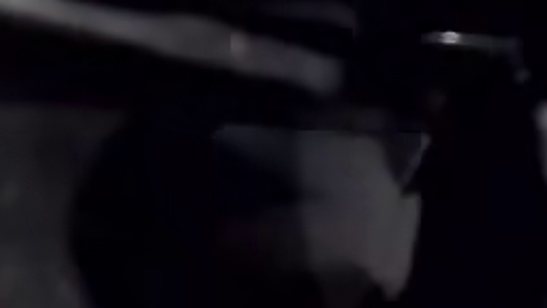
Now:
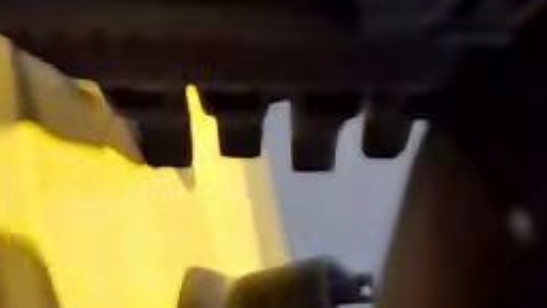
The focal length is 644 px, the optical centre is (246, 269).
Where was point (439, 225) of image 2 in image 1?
on the gripper
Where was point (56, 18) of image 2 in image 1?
on the gripper
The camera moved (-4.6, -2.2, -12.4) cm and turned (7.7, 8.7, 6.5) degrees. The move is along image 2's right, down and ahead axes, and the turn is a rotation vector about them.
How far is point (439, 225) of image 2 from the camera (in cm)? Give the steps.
In image 1: it moves with the camera, so can't triangulate
Estimated depth ≈ 5.5 cm
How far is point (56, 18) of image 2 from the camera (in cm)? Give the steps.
In image 1: it moves with the camera, so can't triangulate
Estimated depth ≈ 5.5 cm
